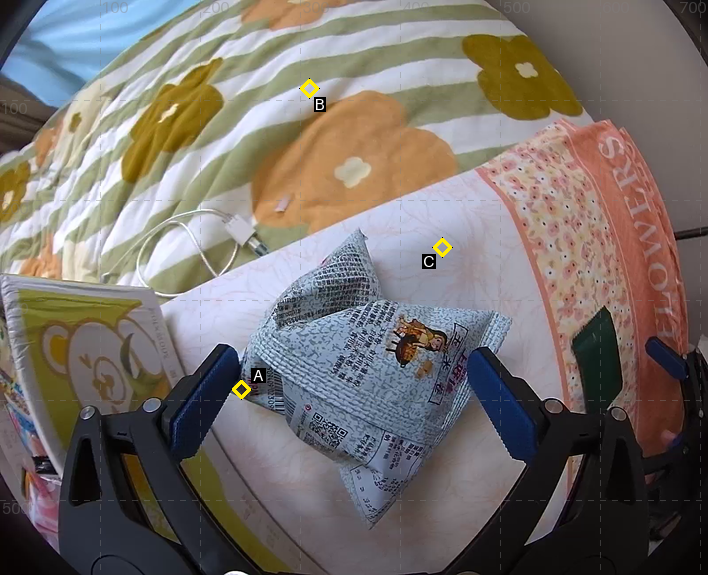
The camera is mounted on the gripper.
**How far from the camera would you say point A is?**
approximately 104 millimetres

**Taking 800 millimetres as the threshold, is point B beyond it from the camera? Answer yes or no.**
no

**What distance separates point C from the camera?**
approximately 158 millimetres

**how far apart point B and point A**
approximately 425 millimetres

